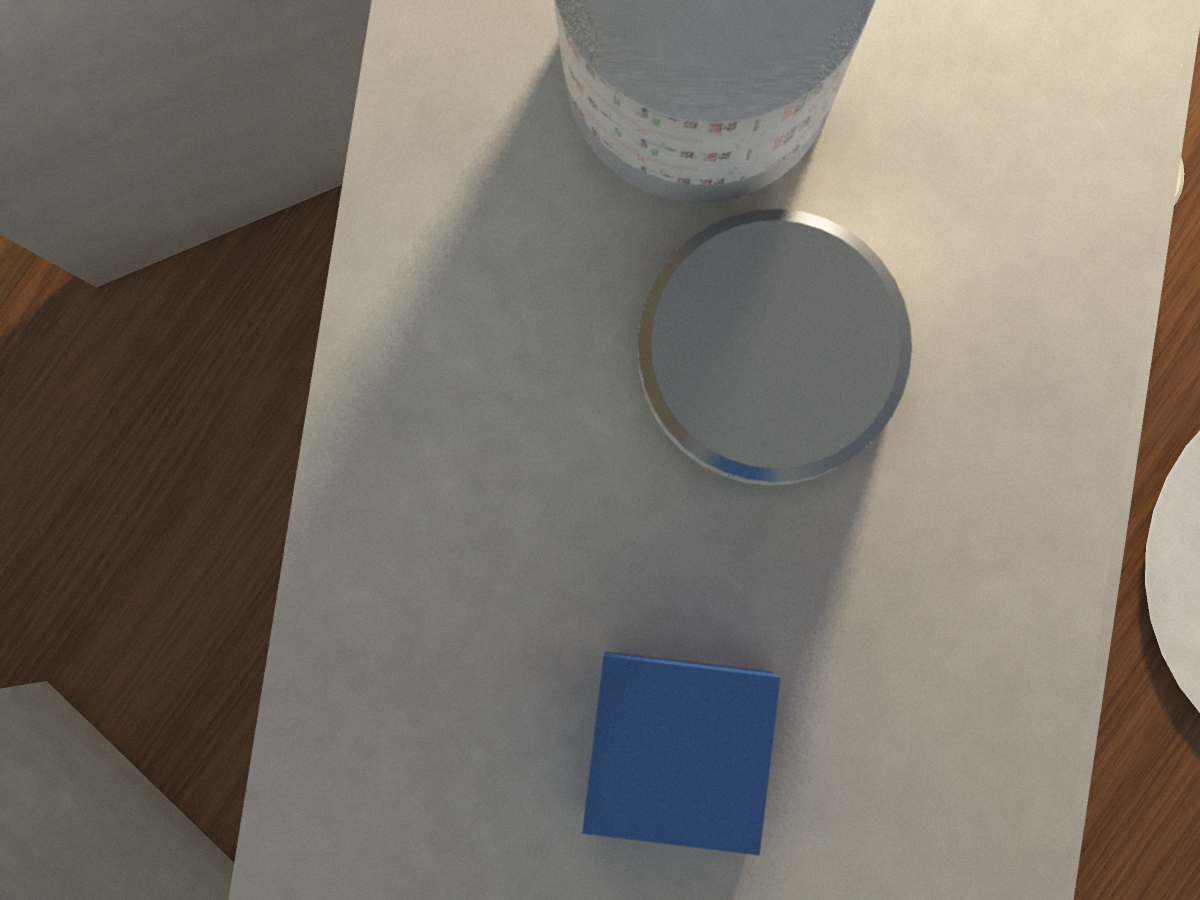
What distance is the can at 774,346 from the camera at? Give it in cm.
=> 84.0
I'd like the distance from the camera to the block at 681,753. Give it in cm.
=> 81.6
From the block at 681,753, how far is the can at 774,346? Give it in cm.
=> 12.9
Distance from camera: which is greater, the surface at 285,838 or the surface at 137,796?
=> surface at 137,796
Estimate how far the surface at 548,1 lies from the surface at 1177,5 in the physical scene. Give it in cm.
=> 20.3
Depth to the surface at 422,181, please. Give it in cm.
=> 87.9
